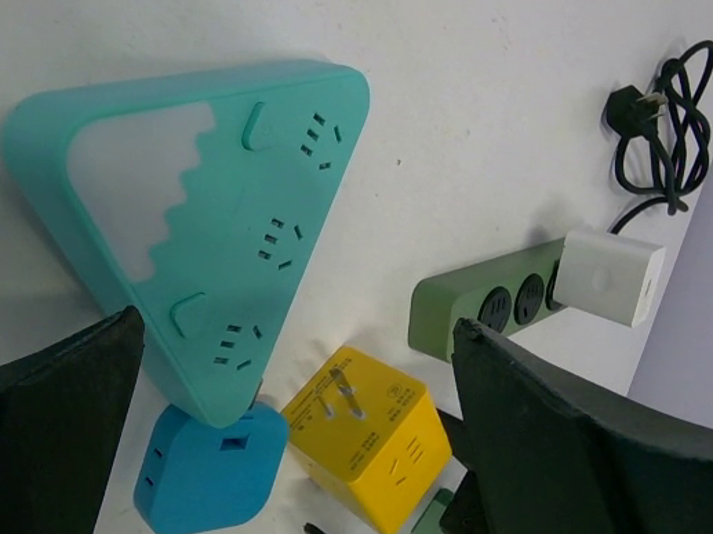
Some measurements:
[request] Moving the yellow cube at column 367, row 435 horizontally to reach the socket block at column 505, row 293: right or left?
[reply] right
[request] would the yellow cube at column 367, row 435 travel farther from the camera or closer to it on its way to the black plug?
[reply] farther
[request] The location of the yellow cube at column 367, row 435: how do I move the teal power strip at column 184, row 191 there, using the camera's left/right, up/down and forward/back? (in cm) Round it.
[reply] right: 6 centimeters, down: 10 centimeters and forward: 9 centimeters
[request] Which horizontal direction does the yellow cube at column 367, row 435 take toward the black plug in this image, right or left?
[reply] right
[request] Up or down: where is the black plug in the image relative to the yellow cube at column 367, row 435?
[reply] up
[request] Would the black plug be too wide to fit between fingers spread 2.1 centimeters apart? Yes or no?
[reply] yes
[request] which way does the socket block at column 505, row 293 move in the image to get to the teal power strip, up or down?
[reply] up
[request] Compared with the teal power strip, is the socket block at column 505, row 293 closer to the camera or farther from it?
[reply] farther
